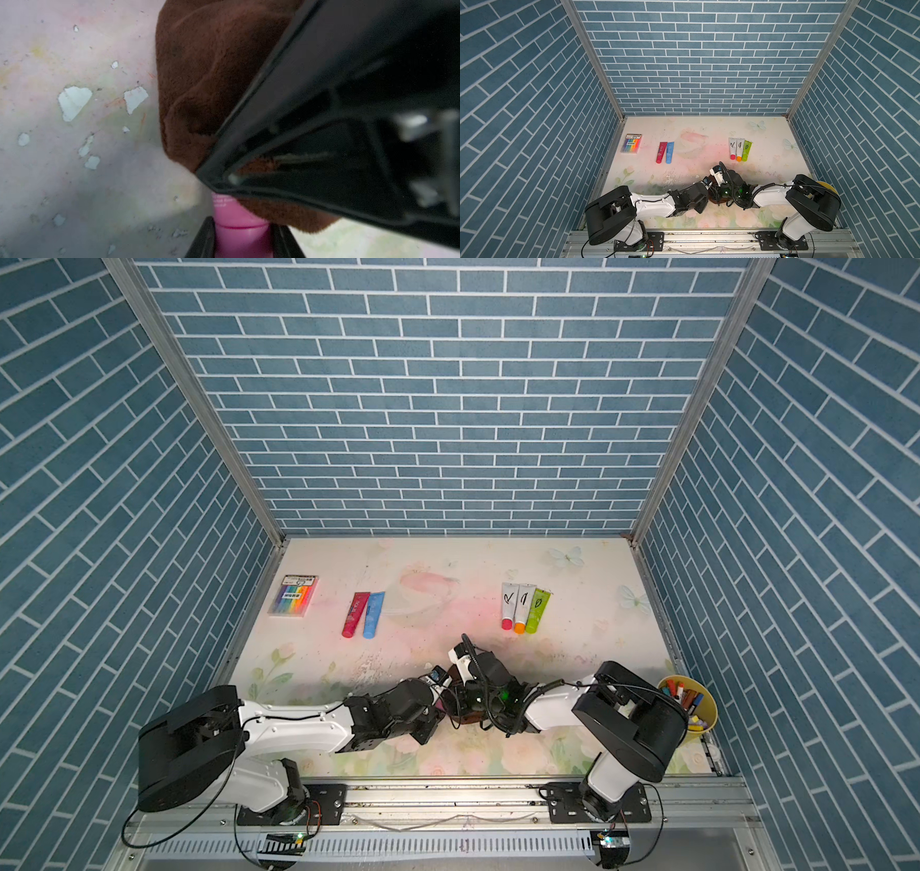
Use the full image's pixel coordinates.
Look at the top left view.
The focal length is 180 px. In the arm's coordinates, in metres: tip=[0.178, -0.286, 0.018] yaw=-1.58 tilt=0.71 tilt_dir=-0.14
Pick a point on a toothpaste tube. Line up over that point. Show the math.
Toothpaste tube: pixel (241, 239)
Spot straight below the gripper: (243, 217)
Gap right in the image ≈ -0.002 m
Gap up in the image ≈ -0.005 m
Image right, in the arm's axes = (cos(yaw), sin(yaw)) = (cos(-1.58), sin(-1.58)) = (-0.009, -1.000)
Image up, in the arm's axes = (-sin(yaw), cos(yaw)) = (1.000, -0.009)
Move = gap right · image right + gap up · image up = -0.002 · (-0.009, -1.000) + (-0.005) · (1.000, -0.009) = (-0.005, 0.002) m
New position = tip + move = (0.178, -0.286) + (-0.005, 0.002) = (0.173, -0.284) m
Length of the move = √((-0.005)² + 0.002²) = 0.005 m
Lined up already (within 0.02 m)? 0.005 < 0.02, so yes
